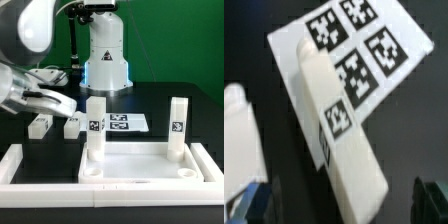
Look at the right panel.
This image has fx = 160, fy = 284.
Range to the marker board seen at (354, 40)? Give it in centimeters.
About 23 centimetres
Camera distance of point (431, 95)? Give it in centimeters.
About 21 centimetres
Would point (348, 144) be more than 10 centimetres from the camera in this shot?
Yes
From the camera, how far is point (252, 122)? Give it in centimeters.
About 13 centimetres
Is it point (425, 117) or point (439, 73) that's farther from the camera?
Point (439, 73)
